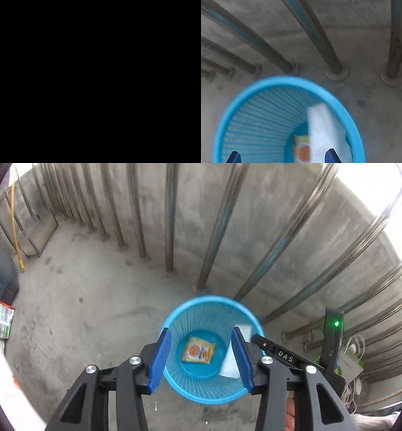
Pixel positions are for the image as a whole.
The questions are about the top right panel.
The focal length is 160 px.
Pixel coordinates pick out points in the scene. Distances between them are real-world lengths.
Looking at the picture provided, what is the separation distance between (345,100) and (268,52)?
0.22 m

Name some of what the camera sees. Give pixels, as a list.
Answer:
- white tissue [319,150]

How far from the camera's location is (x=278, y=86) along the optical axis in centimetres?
22.7

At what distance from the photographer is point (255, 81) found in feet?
1.79

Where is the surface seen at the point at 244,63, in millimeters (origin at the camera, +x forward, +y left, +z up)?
(490, 179, 62)

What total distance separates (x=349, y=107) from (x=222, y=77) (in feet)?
1.75

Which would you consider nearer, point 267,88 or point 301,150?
point 267,88

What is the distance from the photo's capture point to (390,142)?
0.32 m

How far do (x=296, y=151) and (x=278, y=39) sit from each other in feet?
1.27

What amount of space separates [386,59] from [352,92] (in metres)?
0.14

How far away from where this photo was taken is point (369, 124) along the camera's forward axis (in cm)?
35.3

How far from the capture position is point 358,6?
0.36m

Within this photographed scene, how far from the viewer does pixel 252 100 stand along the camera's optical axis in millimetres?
247

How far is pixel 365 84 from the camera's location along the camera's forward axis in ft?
1.28

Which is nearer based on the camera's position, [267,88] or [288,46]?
[267,88]

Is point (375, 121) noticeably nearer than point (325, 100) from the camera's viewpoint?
No

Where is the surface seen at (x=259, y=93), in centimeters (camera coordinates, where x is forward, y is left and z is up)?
(24.1, 6.3, -1.7)

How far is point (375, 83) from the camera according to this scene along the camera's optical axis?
383 mm
